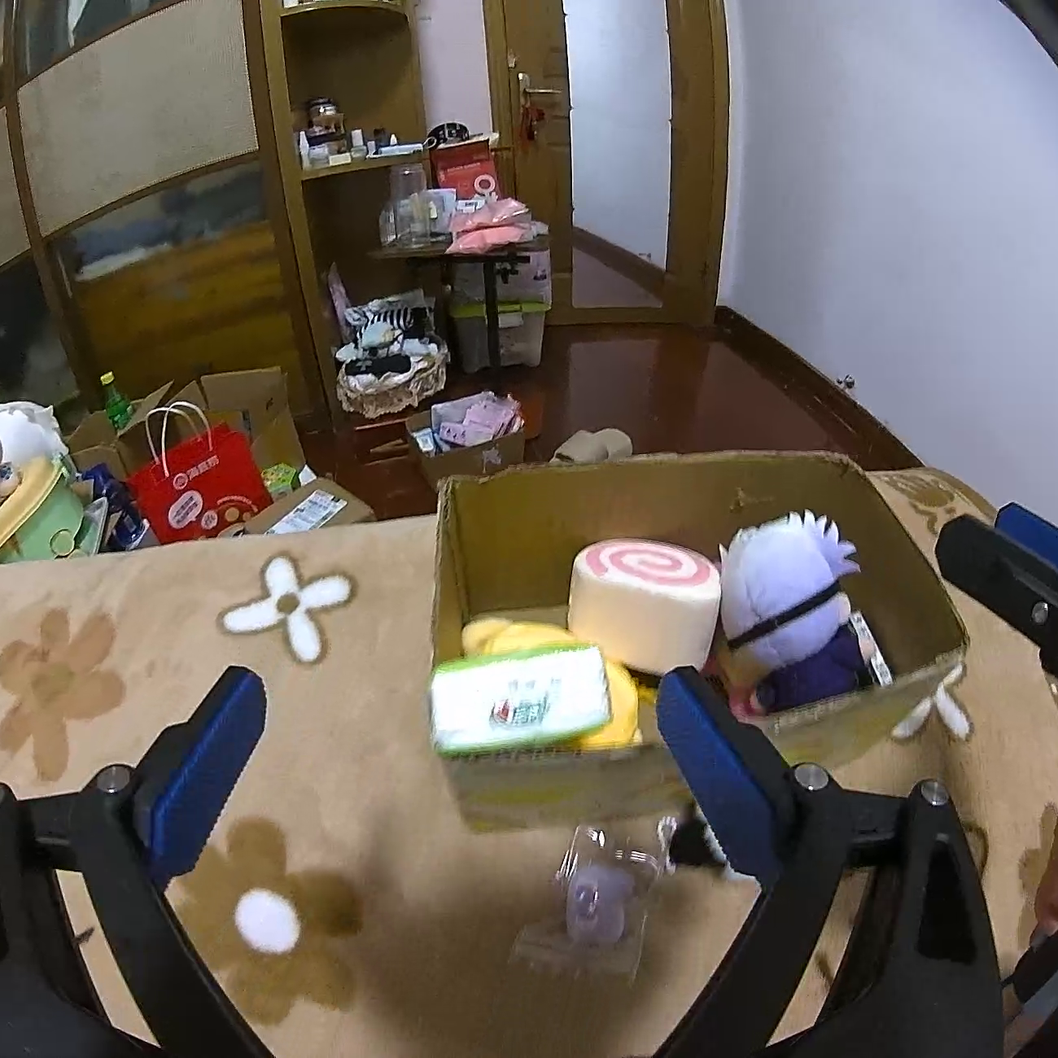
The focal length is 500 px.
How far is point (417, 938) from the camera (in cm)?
17.4
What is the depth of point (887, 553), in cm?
20.1
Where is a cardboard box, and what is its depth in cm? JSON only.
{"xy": [510, 522], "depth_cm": 26.1}
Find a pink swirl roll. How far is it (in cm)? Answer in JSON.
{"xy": [644, 603], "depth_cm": 22.8}
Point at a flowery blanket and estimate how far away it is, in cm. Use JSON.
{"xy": [63, 652], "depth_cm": 30.4}
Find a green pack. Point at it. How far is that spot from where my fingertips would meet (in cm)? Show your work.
Where the fingertips would meet: at (461, 662), depth ≈ 13.1 cm
Green pack: at (520, 702), depth ≈ 14.0 cm
Ahead = object depth - fingertip depth = 14.0 - 13.1 = 0.9 cm
Right of the fingertips ≈ 1.7 cm
Down from the fingertips ≈ 1.5 cm
Distance = sqrt(ahead^2 + right^2 + down^2) = sqrt(0.9^2 + 1.7^2 + 1.5^2) = 2.4 cm
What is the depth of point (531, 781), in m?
0.156
